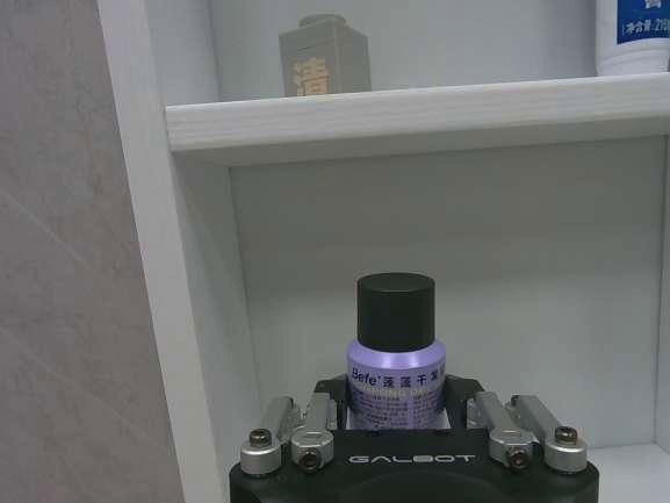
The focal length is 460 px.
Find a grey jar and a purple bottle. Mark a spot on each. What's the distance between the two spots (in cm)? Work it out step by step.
Grey jar: pixel (323, 57), depth: about 20.5 cm
Purple bottle: pixel (395, 347), depth: about 19.4 cm
Offset in the image plane: about 13.4 cm
Depth offset = 20.5 - 19.4 = 1.1 cm
Straight-line distance = sqrt(offset in the image plane^2 + depth offset^2) = sqrt(13.4^2 + 1.1^2) = 13.4 cm
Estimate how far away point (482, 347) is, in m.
0.30
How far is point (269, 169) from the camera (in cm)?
26.8
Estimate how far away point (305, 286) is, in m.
0.28
